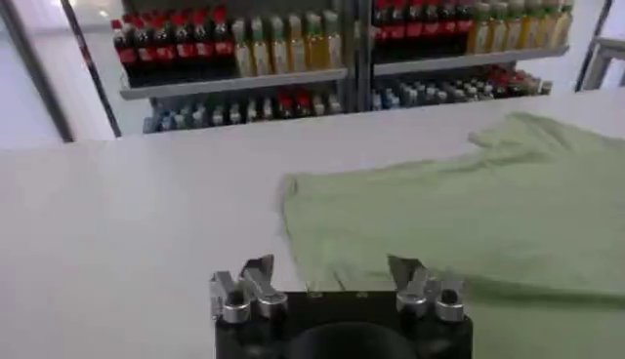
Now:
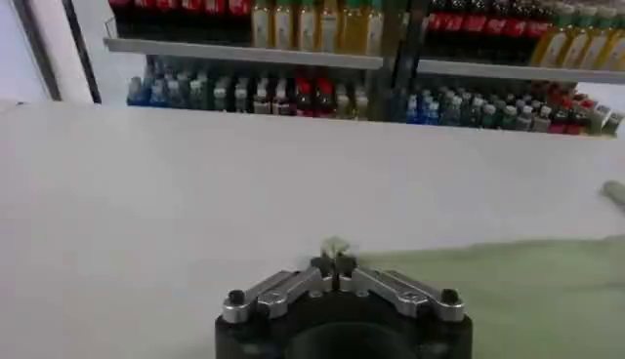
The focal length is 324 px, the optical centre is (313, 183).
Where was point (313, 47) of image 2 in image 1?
[288, 69]
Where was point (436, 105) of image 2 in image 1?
[397, 100]
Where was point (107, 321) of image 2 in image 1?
[211, 218]
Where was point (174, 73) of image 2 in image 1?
[177, 109]
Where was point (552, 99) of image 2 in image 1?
[493, 79]
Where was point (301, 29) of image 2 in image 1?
[276, 57]
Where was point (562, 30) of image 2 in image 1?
[484, 24]
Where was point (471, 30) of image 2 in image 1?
[412, 35]
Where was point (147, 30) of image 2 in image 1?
[153, 79]
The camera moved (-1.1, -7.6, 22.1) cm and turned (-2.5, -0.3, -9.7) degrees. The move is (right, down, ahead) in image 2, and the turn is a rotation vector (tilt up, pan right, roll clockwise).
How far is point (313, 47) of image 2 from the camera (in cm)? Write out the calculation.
In image 1: (288, 69)
Lens distortion: small
Without the rotation = (288, 69) rotated by (2.5, 0.3, 9.7) degrees = (310, 50)
Parallax in x = 310 - 313 = -3 px, too small to triangulate
Estimated depth ≈ 106.1 cm
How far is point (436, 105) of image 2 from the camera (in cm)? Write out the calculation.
In image 1: (397, 100)
Lens distortion: small
Without the rotation = (397, 100) rotated by (2.5, 0.3, 9.7) degrees = (414, 100)
Parallax in x = 414 - 436 = -22 px
Pixels from centre = 414 - 313 = 101 px
Depth = (focal length × move right - pixels from centre × move ahead) / parallax = (324 × (-1.1) - 101 × 22.1) / (-22) = (-356.4 - 2232.1) / (-22) = -2588.5 / (-22) = 117.7 cm
